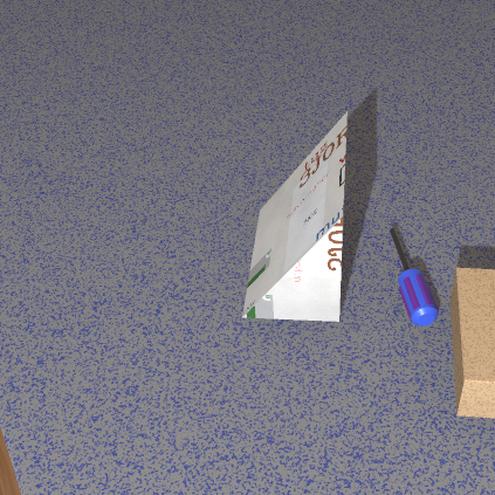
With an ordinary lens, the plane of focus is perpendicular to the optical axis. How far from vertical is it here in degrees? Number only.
42
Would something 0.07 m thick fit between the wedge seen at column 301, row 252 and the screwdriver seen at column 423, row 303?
no
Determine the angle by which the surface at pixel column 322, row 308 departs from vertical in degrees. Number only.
0
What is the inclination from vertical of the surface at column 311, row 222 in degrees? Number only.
36
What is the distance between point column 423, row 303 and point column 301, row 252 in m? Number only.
0.09
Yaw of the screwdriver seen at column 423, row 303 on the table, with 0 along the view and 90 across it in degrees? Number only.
3
